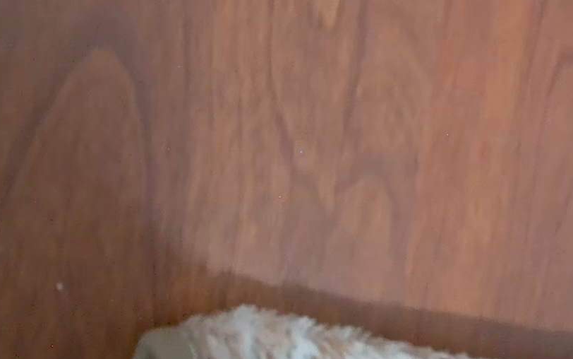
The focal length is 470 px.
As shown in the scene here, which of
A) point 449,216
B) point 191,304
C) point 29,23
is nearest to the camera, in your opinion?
point 29,23

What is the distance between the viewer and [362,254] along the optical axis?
0.113 meters

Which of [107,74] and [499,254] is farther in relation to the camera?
[499,254]

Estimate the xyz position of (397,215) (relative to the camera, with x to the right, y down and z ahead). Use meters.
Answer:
(0.026, 0.007, 0.117)

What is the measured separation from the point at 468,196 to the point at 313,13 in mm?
63

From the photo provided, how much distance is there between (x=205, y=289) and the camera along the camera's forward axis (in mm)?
95

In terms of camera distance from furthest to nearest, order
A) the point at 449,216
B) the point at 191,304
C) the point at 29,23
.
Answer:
the point at 449,216
the point at 191,304
the point at 29,23

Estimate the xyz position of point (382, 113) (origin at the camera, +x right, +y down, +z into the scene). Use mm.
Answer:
(22, -15, 109)

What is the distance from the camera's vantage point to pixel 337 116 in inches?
4.08

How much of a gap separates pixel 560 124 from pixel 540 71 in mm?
18

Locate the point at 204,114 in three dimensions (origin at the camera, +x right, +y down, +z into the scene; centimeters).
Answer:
(-1.6, -1.2, 8.9)

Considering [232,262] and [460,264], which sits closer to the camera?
[232,262]

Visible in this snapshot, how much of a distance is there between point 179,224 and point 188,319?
1.8cm

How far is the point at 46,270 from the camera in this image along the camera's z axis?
8.1 centimetres

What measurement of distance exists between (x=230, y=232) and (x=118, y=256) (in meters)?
0.022

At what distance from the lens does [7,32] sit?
0.071 meters

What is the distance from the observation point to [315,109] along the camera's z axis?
10.1 cm

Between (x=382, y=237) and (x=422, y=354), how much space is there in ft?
0.103

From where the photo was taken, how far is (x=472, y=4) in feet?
0.385

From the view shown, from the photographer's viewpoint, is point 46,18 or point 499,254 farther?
point 499,254

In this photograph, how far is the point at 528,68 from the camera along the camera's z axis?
0.131m

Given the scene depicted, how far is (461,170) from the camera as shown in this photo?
0.409 feet
